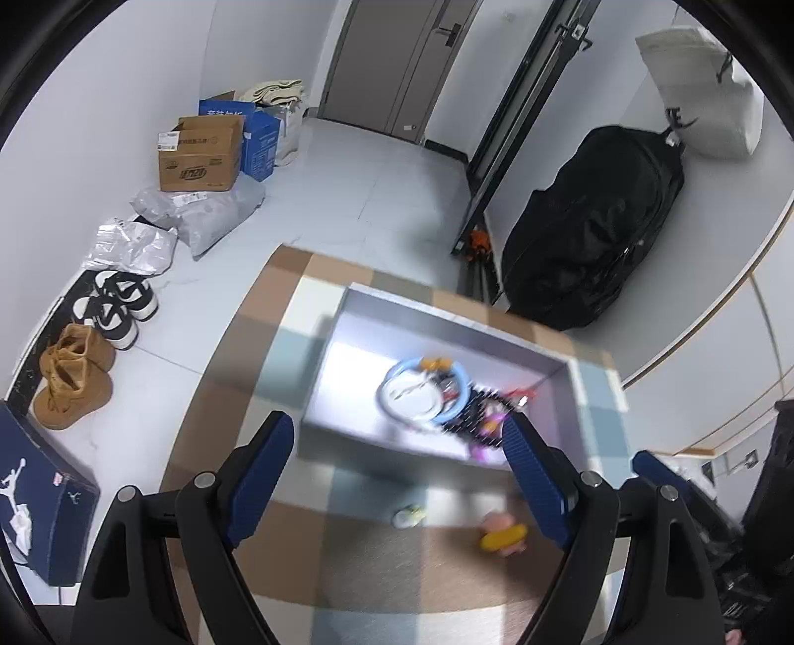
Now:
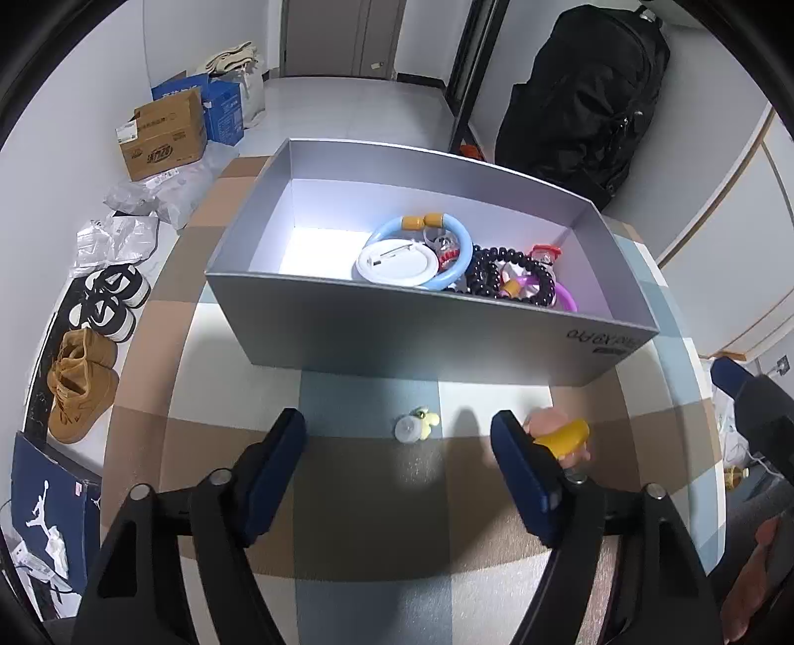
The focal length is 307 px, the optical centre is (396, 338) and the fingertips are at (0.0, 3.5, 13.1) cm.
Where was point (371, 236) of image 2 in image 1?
[395, 366]
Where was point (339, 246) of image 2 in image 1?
[367, 369]
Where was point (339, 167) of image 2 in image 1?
[378, 313]
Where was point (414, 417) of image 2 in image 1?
[408, 511]
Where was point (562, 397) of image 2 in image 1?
[514, 505]
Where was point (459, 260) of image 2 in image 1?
[458, 403]
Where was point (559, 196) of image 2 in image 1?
[542, 356]
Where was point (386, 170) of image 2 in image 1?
[415, 323]
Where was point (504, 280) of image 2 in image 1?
[487, 414]
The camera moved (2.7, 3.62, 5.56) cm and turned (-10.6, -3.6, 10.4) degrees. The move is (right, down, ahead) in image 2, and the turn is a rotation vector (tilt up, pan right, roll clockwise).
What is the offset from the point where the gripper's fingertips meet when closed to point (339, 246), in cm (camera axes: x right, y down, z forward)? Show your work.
In image 1: (367, 369)
Lens distortion: small
With the camera's turn undone = (367, 369) rotated by (10.6, 3.6, -10.4) degrees = (387, 315)
Disparity in y = 315 - 246 = 69 px
Pixels from centre = 315 - 338 = -23 px
Depth = (focal length * move down - pixels from centre * move ahead) / disparity = (307 * 3.62 - (-23) * 5.56) / 69 = (1111.34 - (-127.88)) / 69 = 1239.22 / 69 = 18.0 cm
Right of the camera ≈ -3.5 cm
Down from the camera ≈ -5.6 cm
Offset = (right, down, depth) - fingertips = (-3.5, -5.6, 18.0) - (0.0, 3.5, 13.1) = (-3.5, -9.1, 4.9) cm
Between the fingers? no
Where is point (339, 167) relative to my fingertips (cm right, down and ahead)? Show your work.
In image 1: (378, 313)
Lens distortion: too large to triangulate
Estimated depth ≈ 14.0 cm
Right of the camera ≈ -3.0 cm
Down from the camera ≈ -8.9 cm
Offset = (right, down, depth) - fingertips = (-3.0, -8.9, 14.0) - (0.0, 3.5, 13.1) = (-3.0, -12.4, 0.9) cm
Between the fingers? no
